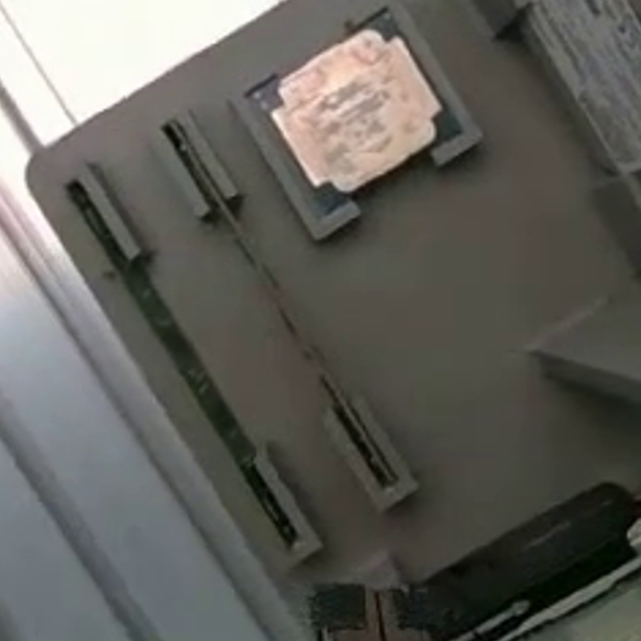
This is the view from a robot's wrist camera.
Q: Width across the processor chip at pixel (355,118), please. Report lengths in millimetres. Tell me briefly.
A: Something like 50 mm.
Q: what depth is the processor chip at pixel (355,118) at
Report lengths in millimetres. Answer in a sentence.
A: Its depth is about 348 mm.
